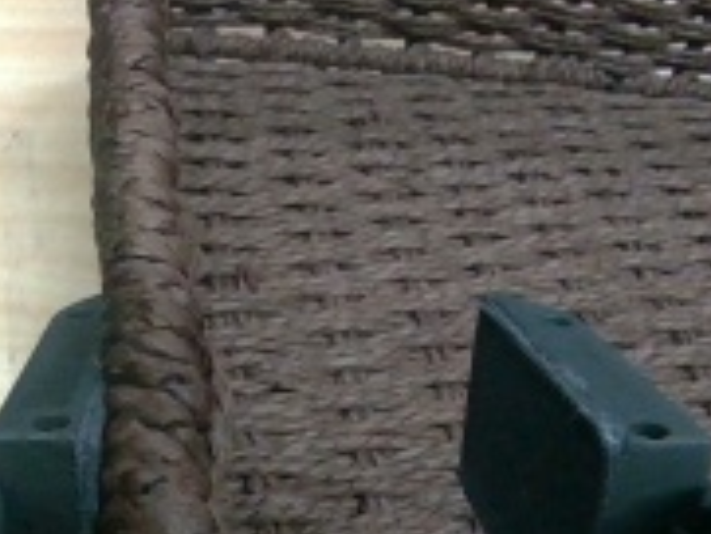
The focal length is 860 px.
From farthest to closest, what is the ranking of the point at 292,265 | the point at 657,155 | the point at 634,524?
the point at 657,155, the point at 292,265, the point at 634,524

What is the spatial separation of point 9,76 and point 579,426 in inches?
9.26

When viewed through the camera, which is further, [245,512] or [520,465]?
[245,512]

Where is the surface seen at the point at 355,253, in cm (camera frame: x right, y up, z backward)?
(-0.1, 0.3, -24.0)

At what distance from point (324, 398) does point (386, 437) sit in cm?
1.8

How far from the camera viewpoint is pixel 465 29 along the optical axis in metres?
0.300

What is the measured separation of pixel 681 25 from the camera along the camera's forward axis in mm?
317

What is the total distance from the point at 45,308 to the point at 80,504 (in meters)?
0.145

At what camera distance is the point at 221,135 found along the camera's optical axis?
0.842 feet

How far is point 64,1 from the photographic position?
296mm

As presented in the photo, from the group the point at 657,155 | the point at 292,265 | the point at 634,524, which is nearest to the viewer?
the point at 634,524

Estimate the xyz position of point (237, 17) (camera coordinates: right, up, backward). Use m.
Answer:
(-0.039, 0.080, -0.281)

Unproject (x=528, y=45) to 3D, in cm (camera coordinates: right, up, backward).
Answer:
(5.7, 7.4, -30.7)

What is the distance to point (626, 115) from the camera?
1.025 ft

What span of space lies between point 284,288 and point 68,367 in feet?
0.458

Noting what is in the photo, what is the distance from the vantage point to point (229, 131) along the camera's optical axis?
0.259 meters

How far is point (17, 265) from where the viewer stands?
21.6 cm

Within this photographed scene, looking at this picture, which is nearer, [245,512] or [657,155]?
[245,512]

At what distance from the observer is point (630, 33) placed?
0.314 meters

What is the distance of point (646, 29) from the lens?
1.033 feet

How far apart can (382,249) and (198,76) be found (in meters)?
0.085
